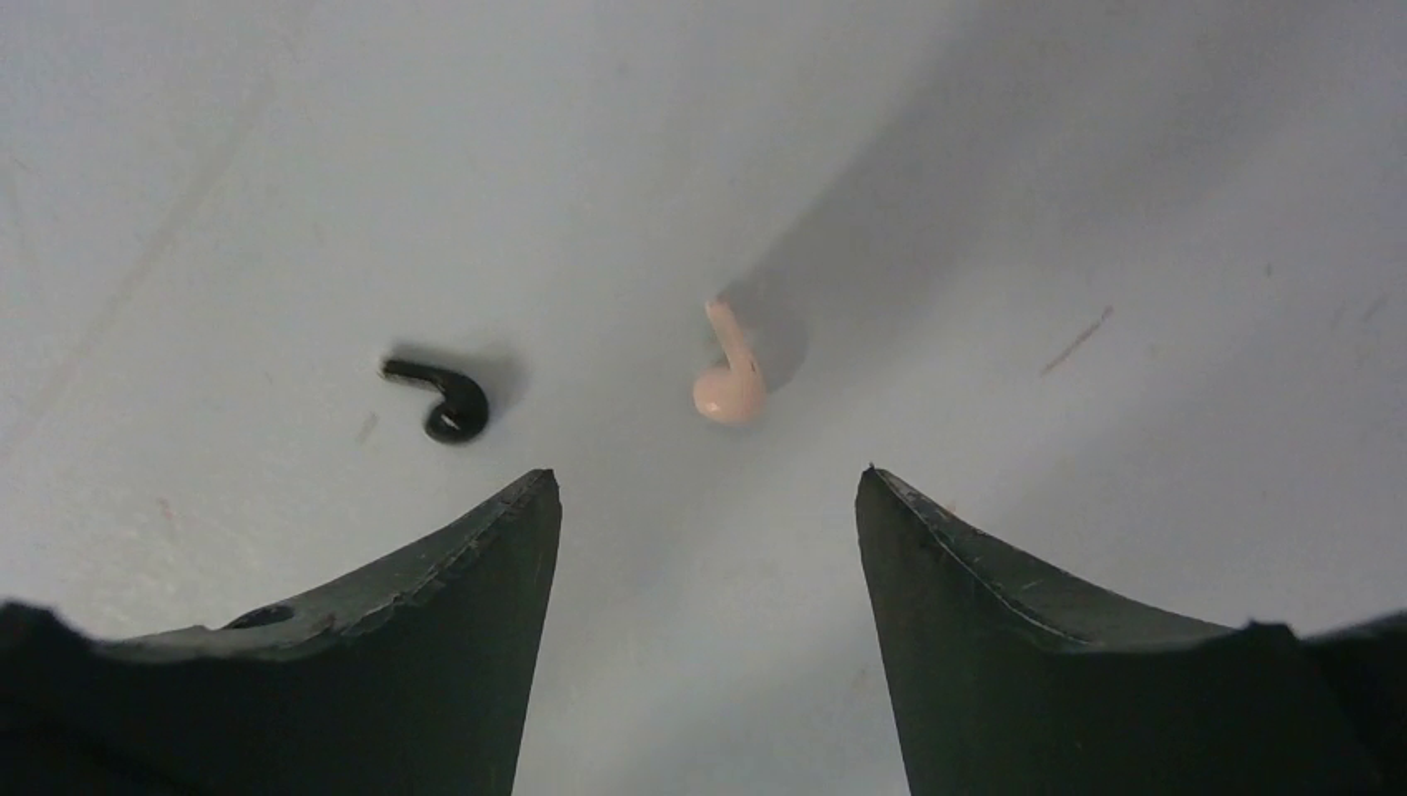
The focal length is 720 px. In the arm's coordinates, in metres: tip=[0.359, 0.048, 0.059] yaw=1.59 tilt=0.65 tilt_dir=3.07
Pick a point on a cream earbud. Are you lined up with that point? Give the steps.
Cream earbud: at (730, 388)
Going straight down, the gripper lands at: (695, 421)
Offset right in the picture: about 0.009 m
Offset up in the picture: about 0.009 m
Picture right, in the arm's axes = (cos(yaw), sin(yaw)) = (cos(1.59), sin(1.59)) = (-0.019, 1.000)
Picture up, in the arm's axes = (-sin(yaw), cos(yaw)) = (-1.000, -0.019)
Move = offset right * picture right + offset up * picture up = 0.009 * (-0.019, 1.000) + 0.009 * (-1.000, -0.019) = (-0.009, 0.009) m
New position = tip + move = (0.359, 0.048) + (-0.009, 0.009) = (0.350, 0.057) m
Length of the move = sqrt((-0.009)^2 + 0.009^2) = 0.013 m
Lined up (within 0.02 m)? 0.013 < 0.02, so yes
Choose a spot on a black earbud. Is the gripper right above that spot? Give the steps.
Black earbud: at (457, 418)
Going straight down, the gripper lands at: (695, 421)
Offset right in the picture: about -0.062 m
Offset up in the picture: about 0.003 m
Picture right, in the arm's axes = (cos(yaw), sin(yaw)) = (cos(1.59), sin(1.59)) = (-0.019, 1.000)
Picture up, in the arm's axes = (-sin(yaw), cos(yaw)) = (-1.000, -0.019)
Move = offset right * picture right + offset up * picture up = -0.062 * (-0.019, 1.000) + 0.003 * (-1.000, -0.019) = (-0.002, -0.062) m
New position = tip + move = (0.359, 0.048) + (-0.002, -0.062) = (0.357, -0.014) m
Length of the move = sqrt((-0.002)^2 + (-0.062)^2) = 0.062 m
Lined up (within 0.02 m)? 0.062 >= 0.02, so no
